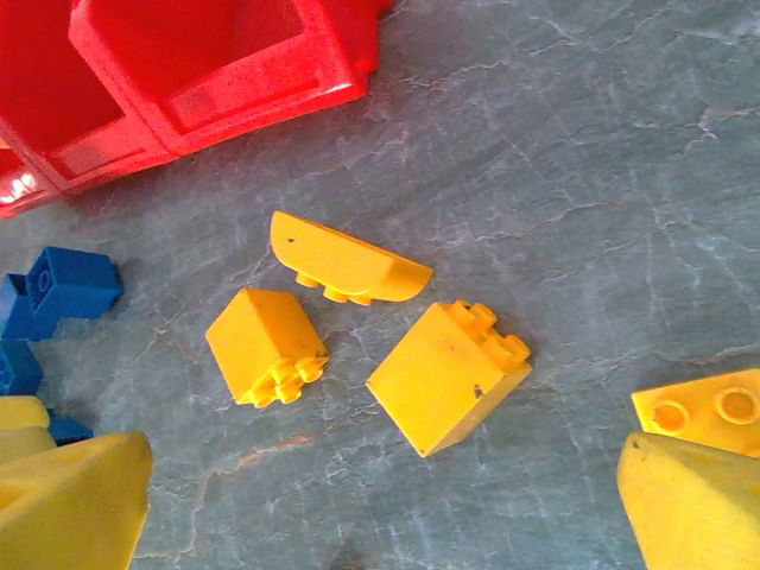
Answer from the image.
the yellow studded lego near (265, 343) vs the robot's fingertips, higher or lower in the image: Higher.
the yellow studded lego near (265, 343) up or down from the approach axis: Down.
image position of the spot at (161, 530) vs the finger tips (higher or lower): Lower.
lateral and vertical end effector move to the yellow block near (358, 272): Left by 0.4 inches / up by 0.1 inches.
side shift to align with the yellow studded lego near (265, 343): Left by 1.9 inches.
